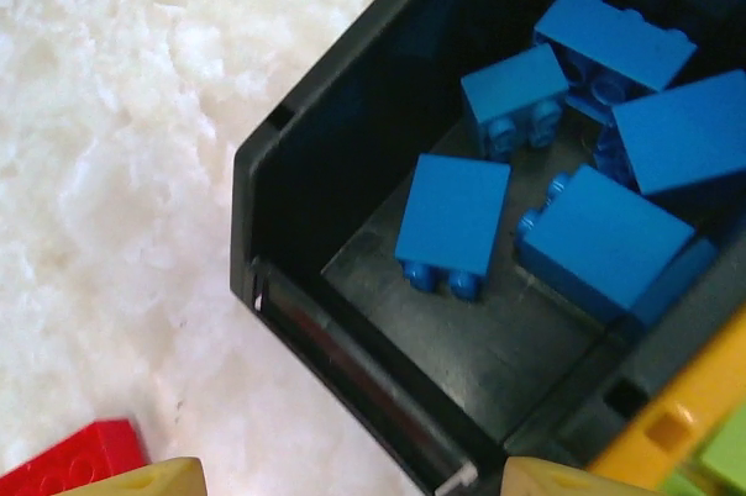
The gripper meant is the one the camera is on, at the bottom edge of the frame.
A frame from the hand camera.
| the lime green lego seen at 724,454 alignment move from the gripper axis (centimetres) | right: 10.0 / down: 2.2 |
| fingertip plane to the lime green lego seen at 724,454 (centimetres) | 2.9 |
